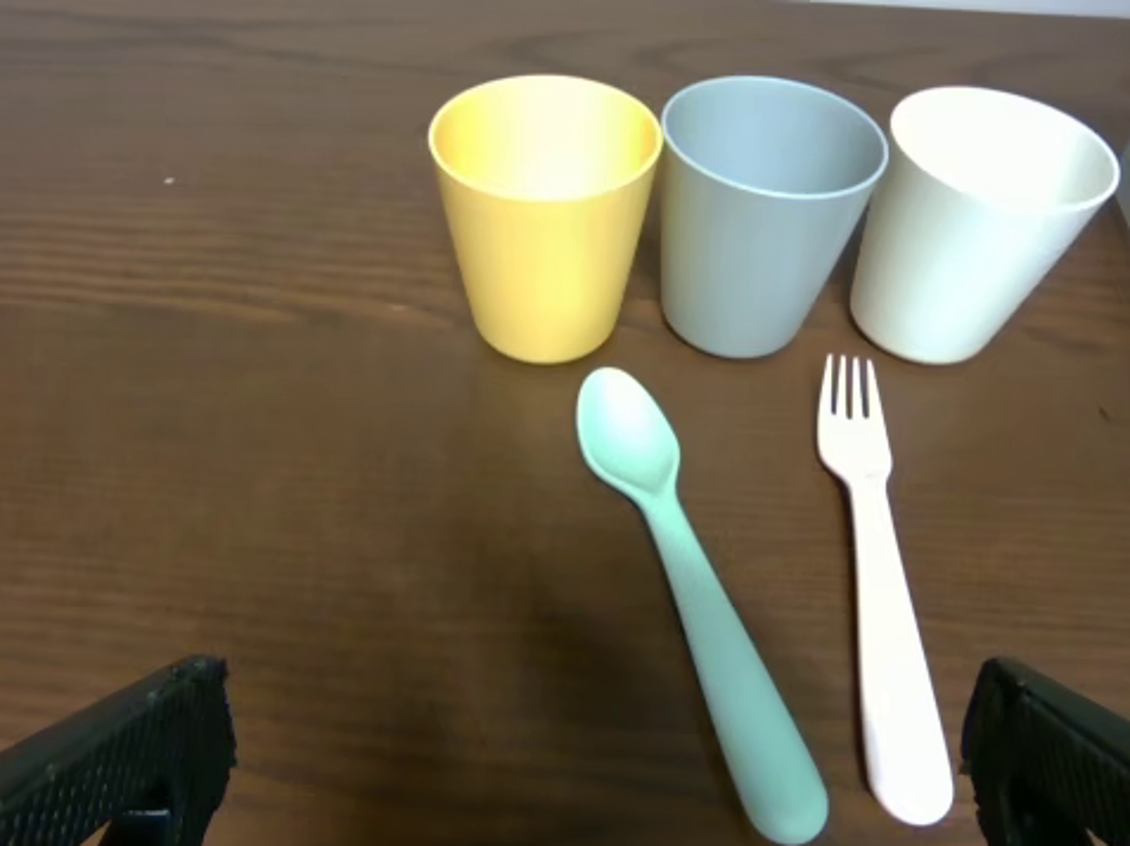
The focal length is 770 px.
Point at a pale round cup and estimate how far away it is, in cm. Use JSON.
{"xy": [1022, 169], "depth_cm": 28.8}
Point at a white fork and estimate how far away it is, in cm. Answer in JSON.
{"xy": [906, 759], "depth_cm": 20.2}
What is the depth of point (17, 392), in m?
0.28
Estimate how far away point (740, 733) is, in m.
0.20
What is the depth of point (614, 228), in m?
0.25
